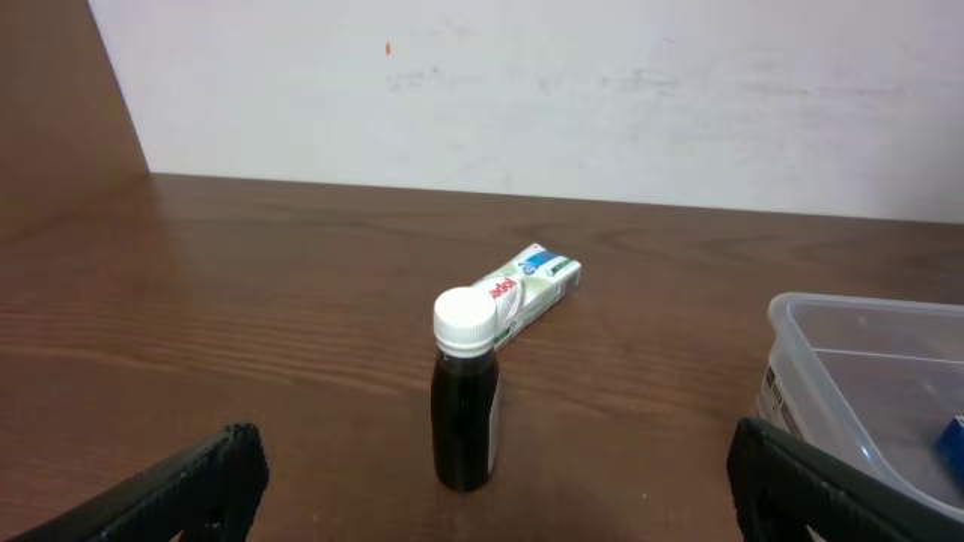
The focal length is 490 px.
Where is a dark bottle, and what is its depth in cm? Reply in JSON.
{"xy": [467, 366], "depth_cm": 23.4}
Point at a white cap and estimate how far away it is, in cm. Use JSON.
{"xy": [467, 318], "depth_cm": 22.7}
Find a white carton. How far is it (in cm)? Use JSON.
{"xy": [530, 283], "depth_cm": 40.0}
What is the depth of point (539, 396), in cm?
33.1
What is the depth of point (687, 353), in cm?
37.1
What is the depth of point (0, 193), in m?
0.49
